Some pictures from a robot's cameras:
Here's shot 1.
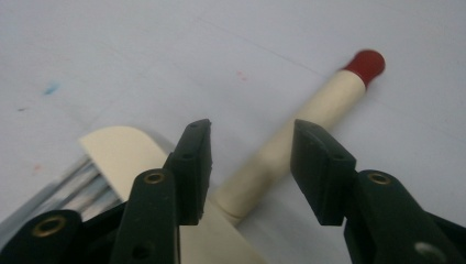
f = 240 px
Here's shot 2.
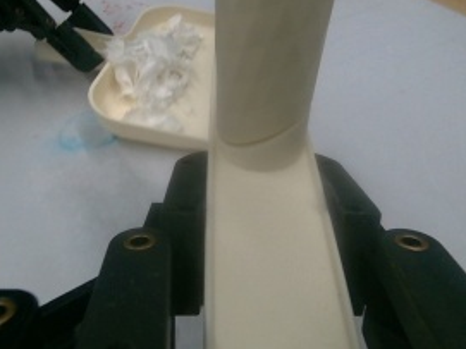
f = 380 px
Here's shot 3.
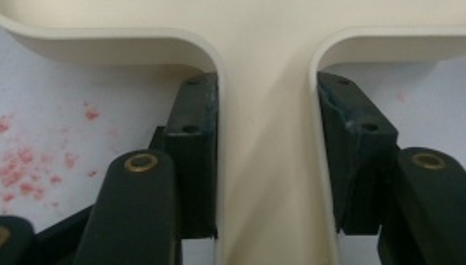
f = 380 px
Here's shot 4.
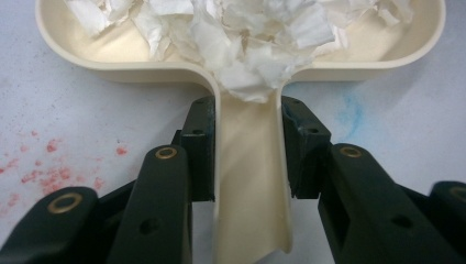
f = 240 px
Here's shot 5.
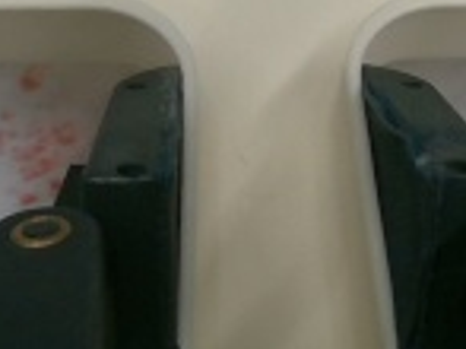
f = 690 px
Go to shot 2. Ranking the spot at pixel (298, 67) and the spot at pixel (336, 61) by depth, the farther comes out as the spot at pixel (336, 61).
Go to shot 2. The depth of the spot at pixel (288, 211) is 9cm.
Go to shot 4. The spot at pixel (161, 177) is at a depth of 6cm.
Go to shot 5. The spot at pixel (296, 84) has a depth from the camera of 11cm.
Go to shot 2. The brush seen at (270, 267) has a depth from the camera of 8cm.
